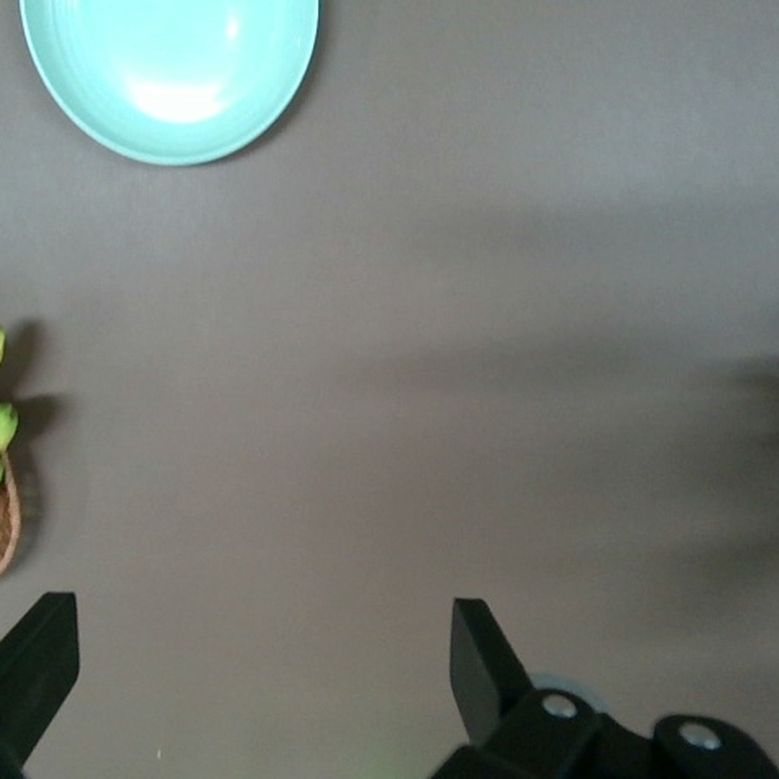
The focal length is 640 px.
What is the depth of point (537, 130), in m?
0.453
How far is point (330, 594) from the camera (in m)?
0.572
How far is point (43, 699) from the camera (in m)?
0.131
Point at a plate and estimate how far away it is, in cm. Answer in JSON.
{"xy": [174, 77], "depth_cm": 44.7}
